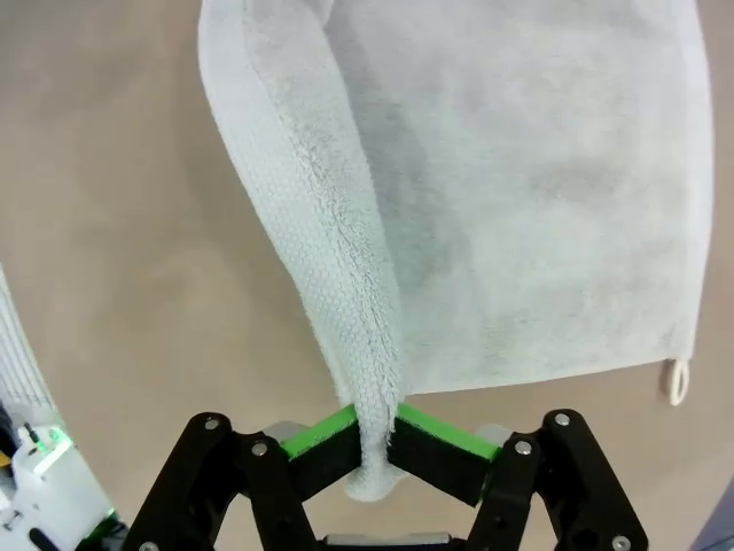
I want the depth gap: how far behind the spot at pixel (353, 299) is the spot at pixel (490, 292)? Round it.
7 cm
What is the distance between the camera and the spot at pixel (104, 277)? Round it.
22 cm
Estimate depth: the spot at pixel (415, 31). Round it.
16 cm
